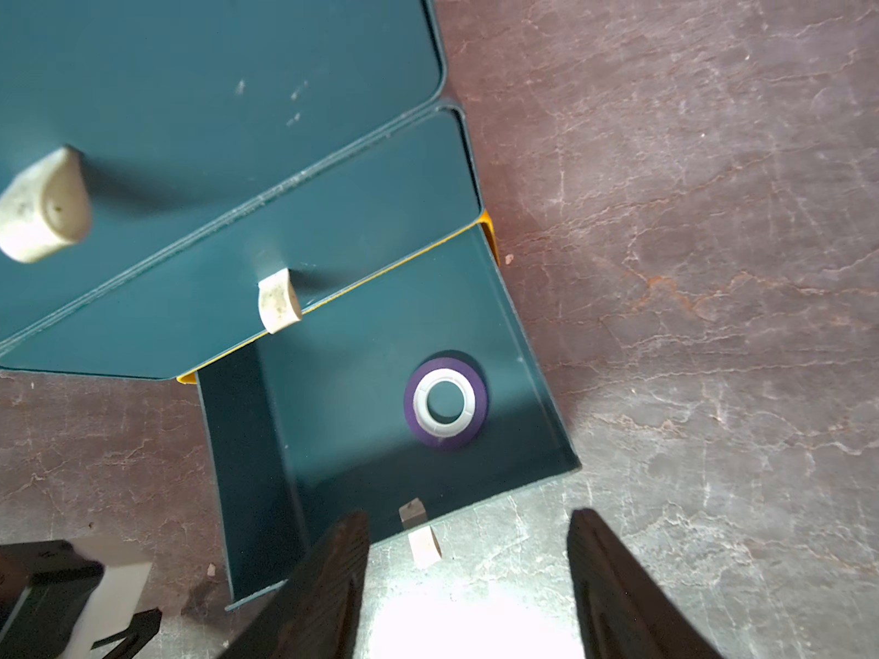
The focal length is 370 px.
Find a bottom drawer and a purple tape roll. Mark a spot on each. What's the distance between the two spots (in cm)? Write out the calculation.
Bottom drawer: pixel (317, 449), depth ≈ 25.3 cm
Purple tape roll: pixel (445, 369), depth ≈ 24.1 cm
Offset across the image ≈ 10.3 cm
Depth offset = 25.3 − 24.1 = 1.2 cm
Distance = √(offset across the image² + depth offset²) = √(10.3² + 1.2²) = 10.4 cm
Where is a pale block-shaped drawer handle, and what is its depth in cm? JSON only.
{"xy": [42, 211], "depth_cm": 7.7}
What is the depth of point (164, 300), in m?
0.140
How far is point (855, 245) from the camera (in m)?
0.219
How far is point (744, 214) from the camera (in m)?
0.235
